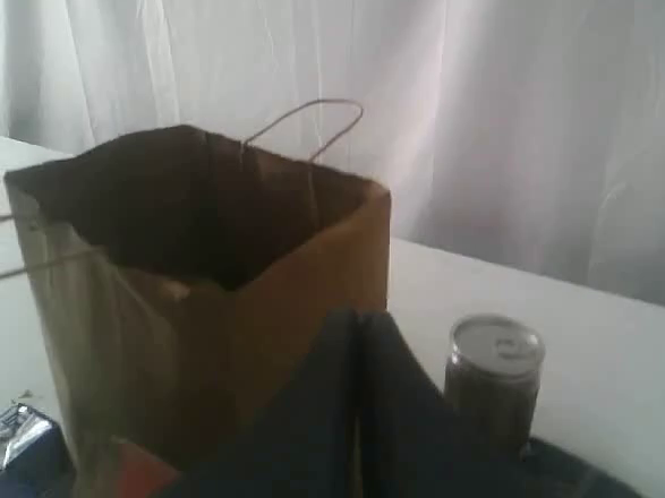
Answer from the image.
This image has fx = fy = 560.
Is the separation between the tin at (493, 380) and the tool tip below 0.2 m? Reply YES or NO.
NO

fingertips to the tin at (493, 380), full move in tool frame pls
0.102 m to the right, 0.200 m down, 0.243 m forward

